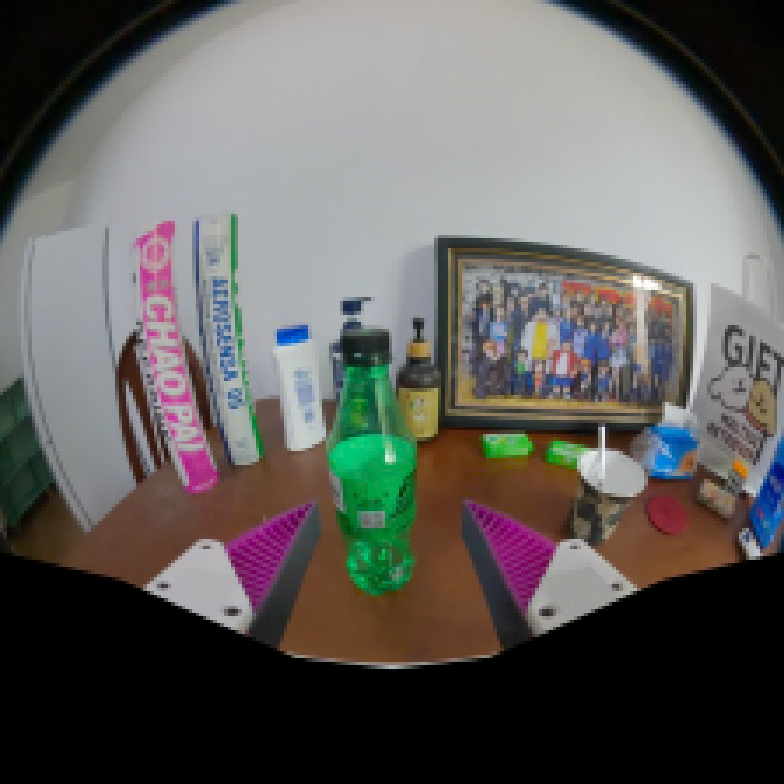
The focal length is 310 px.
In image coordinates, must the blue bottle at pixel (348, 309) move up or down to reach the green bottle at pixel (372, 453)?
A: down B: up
A
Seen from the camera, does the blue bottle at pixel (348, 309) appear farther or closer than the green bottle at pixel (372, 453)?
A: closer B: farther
B
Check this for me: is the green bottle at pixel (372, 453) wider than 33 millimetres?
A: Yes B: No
A
